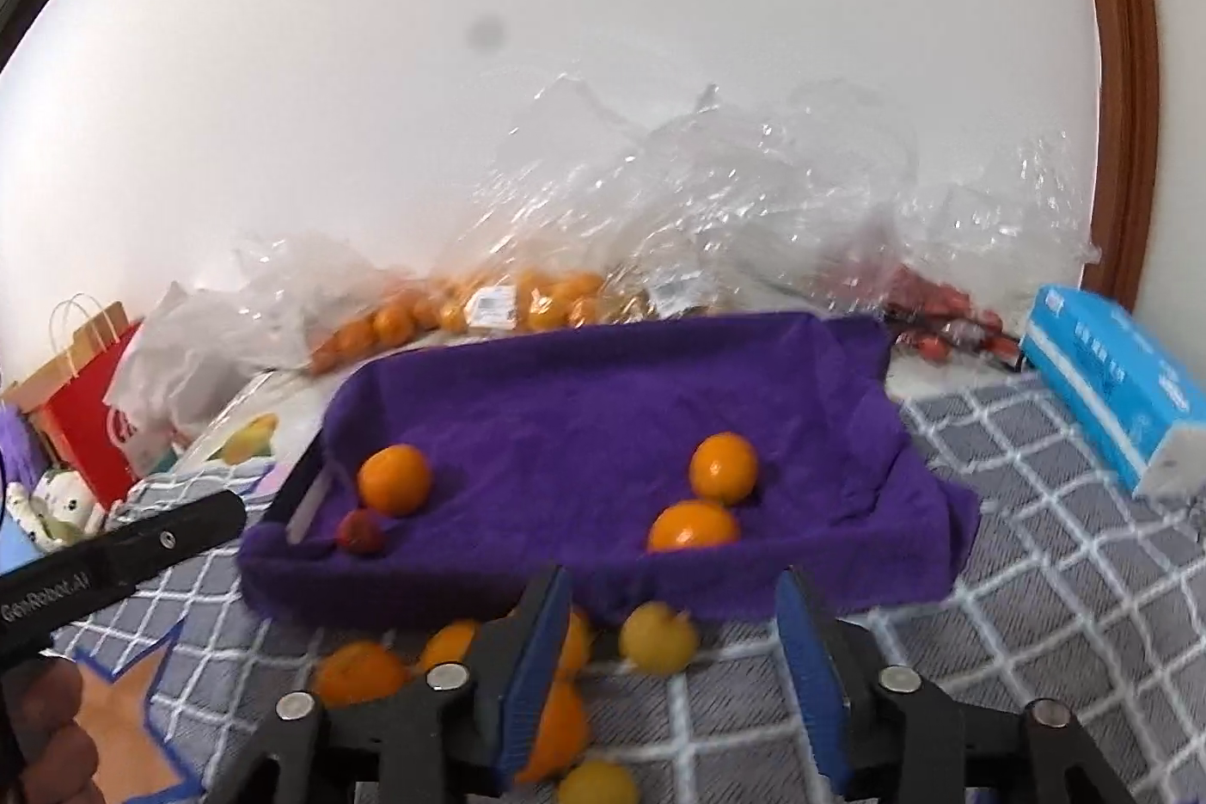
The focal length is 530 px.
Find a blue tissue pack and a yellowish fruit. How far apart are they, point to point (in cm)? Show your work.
Blue tissue pack: at (1104, 374), depth ≈ 23.5 cm
Yellowish fruit: at (656, 638), depth ≈ 17.9 cm
Gap across the image ≈ 28.4 cm
Depth gap = 23.5 − 17.9 = 5.6 cm
Straight-line distance = √(gap across the image² + depth gap²) = √(28.4² + 5.6²) = 28.9 cm
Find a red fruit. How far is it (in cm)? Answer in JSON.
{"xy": [360, 533], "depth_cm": 22.5}
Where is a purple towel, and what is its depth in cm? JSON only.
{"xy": [560, 440], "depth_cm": 30.3}
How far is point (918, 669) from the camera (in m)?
0.171
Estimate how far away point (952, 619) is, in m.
0.188
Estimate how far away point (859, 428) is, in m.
0.250
